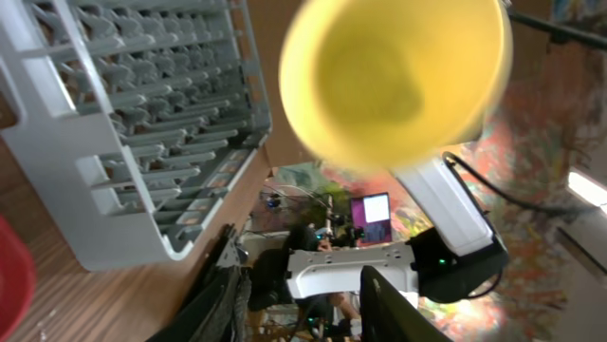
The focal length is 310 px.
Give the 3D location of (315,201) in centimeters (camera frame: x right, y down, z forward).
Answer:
(10.9, 29.1, 303.2)

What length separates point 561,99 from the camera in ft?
7.180

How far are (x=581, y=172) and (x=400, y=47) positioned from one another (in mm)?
2796

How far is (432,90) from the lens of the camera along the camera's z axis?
0.224 meters

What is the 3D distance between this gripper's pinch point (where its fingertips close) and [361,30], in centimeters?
18.8

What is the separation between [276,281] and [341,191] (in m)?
2.505

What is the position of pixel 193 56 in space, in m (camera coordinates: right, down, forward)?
(-0.200, -0.208, 0.551)

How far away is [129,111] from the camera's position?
38.5 centimetres

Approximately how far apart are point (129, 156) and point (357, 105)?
0.194 metres

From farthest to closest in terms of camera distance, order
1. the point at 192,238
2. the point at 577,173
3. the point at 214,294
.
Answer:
the point at 577,173 > the point at 192,238 > the point at 214,294

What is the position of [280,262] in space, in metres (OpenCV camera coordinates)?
(-0.039, 0.147, 0.500)

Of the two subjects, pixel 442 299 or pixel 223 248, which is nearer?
pixel 442 299

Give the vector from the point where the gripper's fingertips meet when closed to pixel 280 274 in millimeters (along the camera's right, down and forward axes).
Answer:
(-37, 127, 391)

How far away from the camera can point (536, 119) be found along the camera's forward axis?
2.256 meters

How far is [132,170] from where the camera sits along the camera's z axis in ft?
0.861

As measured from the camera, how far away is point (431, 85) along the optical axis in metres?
0.225

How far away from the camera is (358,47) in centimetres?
22.6

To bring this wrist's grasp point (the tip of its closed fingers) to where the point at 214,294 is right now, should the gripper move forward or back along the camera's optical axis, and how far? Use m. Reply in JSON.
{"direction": "back", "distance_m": 0.023}

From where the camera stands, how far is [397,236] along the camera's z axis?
2.945 metres

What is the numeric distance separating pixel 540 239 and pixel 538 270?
0.310 m

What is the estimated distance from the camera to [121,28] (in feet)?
1.284

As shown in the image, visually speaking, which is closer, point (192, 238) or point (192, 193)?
point (192, 238)

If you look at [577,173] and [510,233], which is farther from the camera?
[510,233]

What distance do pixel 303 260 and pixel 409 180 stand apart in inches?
8.72

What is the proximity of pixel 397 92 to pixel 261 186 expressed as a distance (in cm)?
70.2

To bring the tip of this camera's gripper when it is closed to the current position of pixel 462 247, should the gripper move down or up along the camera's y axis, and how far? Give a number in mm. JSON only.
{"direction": "down", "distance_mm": 65}

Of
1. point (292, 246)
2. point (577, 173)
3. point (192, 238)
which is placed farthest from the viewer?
point (577, 173)
